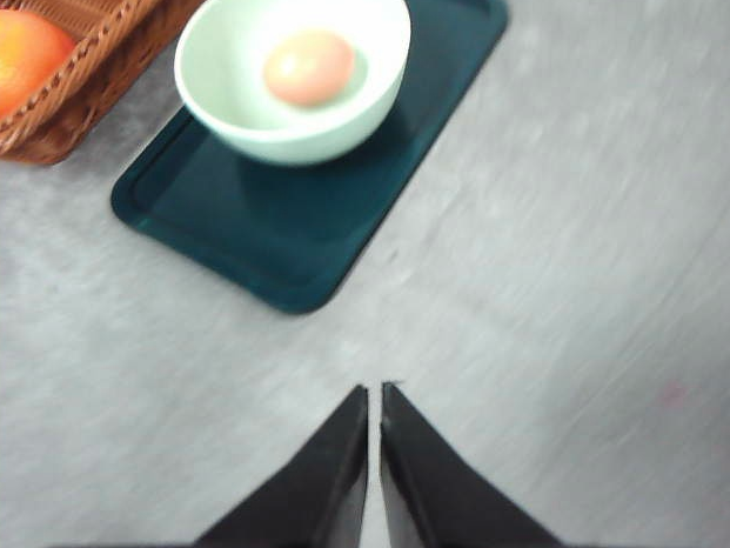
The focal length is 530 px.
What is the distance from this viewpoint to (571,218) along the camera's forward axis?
1.006ft

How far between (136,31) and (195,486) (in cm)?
29.1

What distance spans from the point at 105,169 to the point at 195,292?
4.66 inches

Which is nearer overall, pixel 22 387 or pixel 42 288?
pixel 22 387

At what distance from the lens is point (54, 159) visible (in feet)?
1.183

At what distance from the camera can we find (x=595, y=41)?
0.357 meters

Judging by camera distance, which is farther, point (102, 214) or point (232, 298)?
point (102, 214)

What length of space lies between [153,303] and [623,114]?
0.309 metres

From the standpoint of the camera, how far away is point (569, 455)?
0.256m

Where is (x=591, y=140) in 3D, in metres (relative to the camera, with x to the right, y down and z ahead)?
(0.139, -0.082, 0.326)

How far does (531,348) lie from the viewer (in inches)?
10.96

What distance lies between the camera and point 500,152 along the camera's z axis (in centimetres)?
33.1

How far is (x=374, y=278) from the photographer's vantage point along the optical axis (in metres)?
0.305

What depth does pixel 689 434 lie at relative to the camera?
253mm

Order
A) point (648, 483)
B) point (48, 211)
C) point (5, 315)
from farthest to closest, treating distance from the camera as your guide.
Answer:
point (48, 211), point (5, 315), point (648, 483)

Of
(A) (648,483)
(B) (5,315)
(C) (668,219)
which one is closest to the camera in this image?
(A) (648,483)

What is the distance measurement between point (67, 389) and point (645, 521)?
0.301 m

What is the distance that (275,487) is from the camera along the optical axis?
0.264ft

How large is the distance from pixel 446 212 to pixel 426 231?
17 mm

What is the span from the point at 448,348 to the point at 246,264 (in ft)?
0.416

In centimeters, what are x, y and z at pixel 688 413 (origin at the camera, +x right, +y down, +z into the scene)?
(15.7, 6.8, 25.7)

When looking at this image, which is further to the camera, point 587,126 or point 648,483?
point 587,126

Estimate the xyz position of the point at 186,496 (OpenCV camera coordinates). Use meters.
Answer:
(-0.089, 0.111, 0.267)
